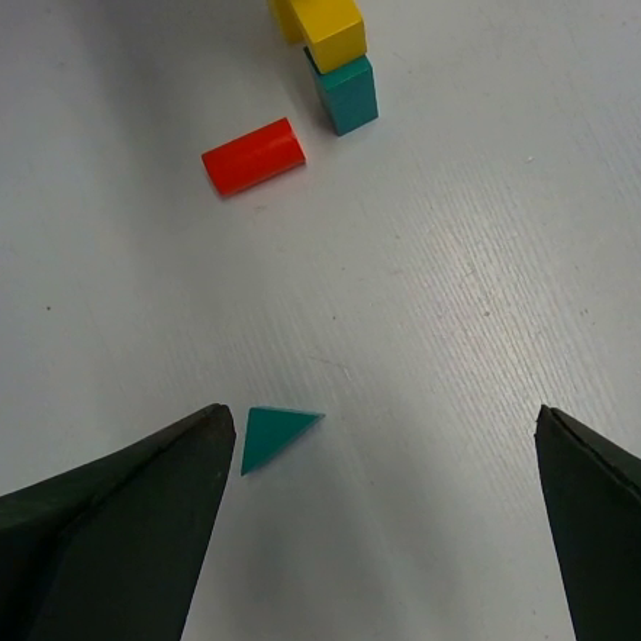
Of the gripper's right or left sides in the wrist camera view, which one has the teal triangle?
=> Left.
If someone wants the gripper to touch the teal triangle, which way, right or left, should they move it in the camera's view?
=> Left.
